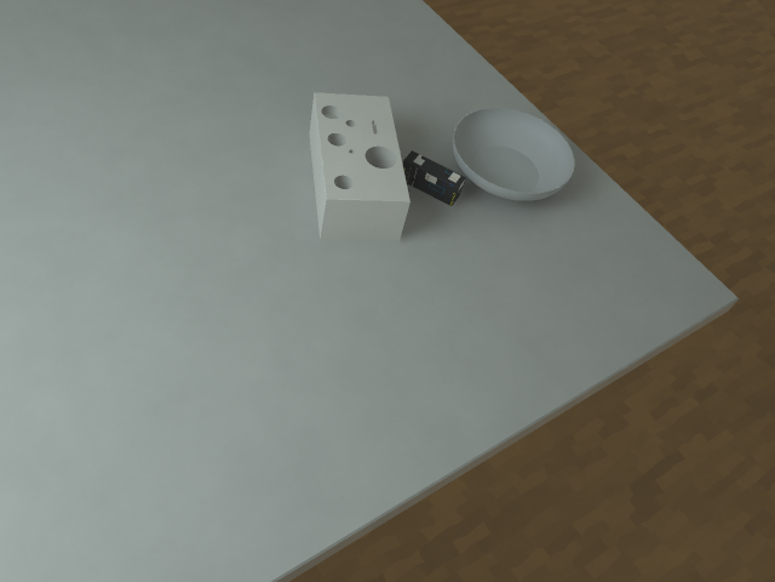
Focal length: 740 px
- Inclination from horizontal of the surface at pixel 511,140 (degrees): 28°
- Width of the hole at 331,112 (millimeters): 25 millimetres
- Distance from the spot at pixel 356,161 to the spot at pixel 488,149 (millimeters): 237 millimetres
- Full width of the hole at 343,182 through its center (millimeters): 22 millimetres
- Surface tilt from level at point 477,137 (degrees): 31°
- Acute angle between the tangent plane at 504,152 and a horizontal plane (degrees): 1°
